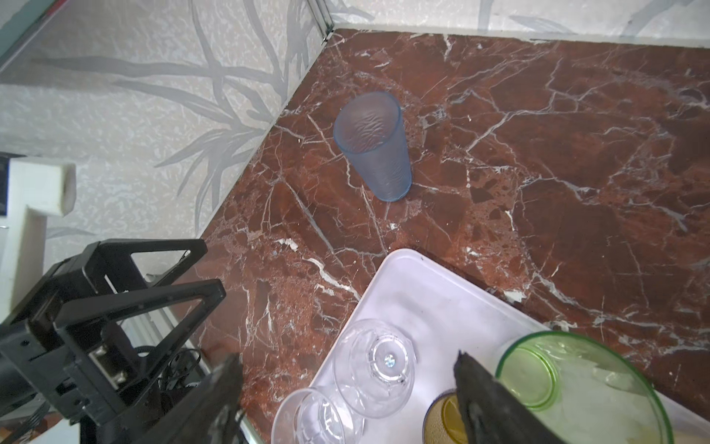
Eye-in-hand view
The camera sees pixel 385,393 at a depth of 31.1cm.
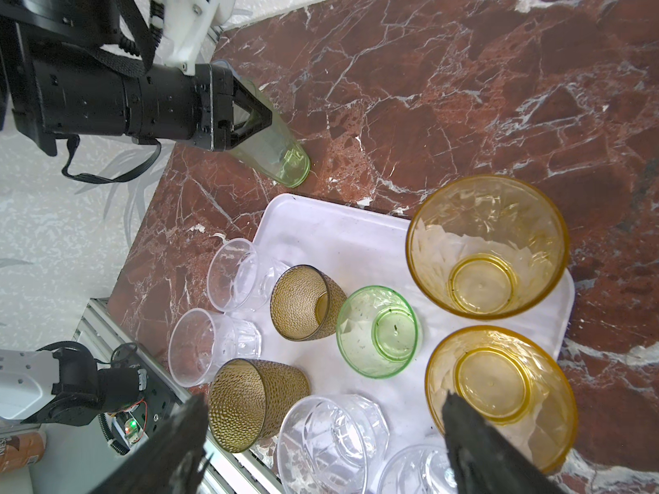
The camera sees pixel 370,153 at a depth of 39.5cm.
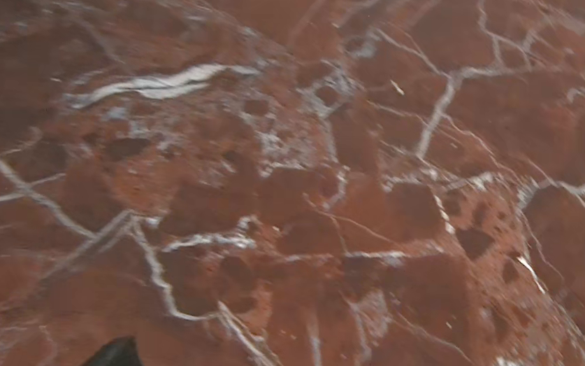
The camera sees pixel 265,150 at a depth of 35.1cm.
